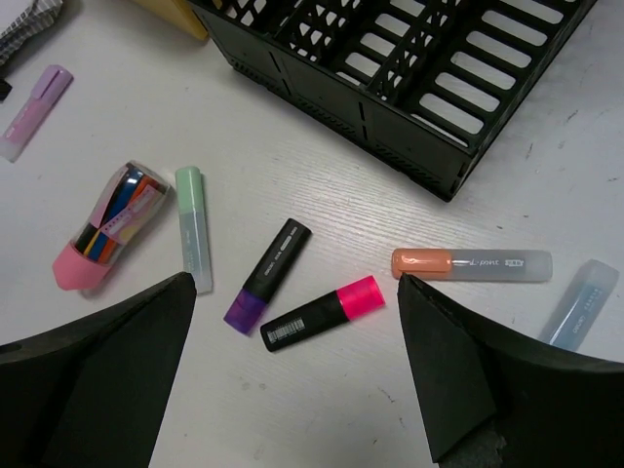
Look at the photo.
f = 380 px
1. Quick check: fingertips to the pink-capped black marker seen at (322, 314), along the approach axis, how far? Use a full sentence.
Along the gripper's pointing direction, the pink-capped black marker seen at (322, 314) lies ahead of the fingertips by 66 mm.
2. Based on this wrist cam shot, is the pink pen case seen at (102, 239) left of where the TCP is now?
yes
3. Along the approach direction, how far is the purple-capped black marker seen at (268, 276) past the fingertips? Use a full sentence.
To be level with the purple-capped black marker seen at (268, 276), the gripper must still advance 98 mm.
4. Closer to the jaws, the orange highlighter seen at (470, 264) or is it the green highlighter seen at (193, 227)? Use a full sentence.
The fingertips lie closer to one of the orange highlighter seen at (470, 264) and the green highlighter seen at (193, 227): the orange highlighter.
